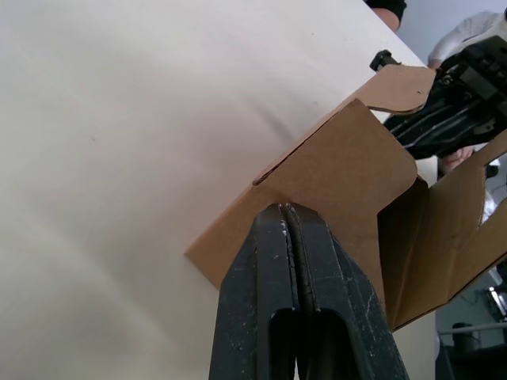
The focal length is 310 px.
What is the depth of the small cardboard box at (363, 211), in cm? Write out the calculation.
Actual size ≈ 7.7 cm
Endpoints: (300, 140), (444, 303)
Size in pixels = sqrt((444 - 300)^2 + (303 - 140)^2) = 217 px
Depth = focal length * actual size / size in pixels = 310 * 7.7 / 217 = 11.0 cm
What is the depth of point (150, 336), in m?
0.10
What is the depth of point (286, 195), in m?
0.10
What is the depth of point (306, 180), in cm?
10.5
